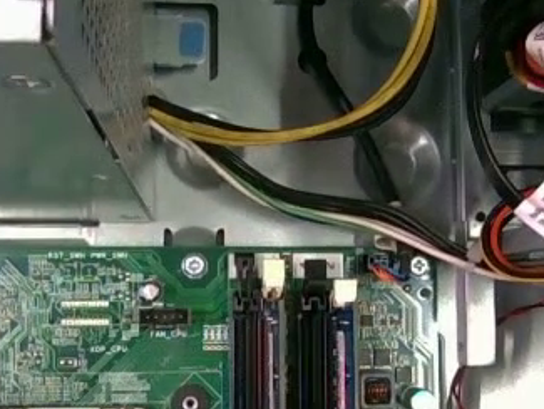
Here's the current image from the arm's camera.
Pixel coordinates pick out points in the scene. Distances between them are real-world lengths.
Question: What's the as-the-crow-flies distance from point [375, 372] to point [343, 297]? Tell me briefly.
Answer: Roughly 3.4 cm.

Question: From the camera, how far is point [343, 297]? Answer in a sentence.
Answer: It's 19.3 cm away.

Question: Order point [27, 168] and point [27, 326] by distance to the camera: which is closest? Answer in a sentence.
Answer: Point [27, 168] is nearer.

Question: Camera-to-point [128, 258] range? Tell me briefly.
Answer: About 20.9 cm.

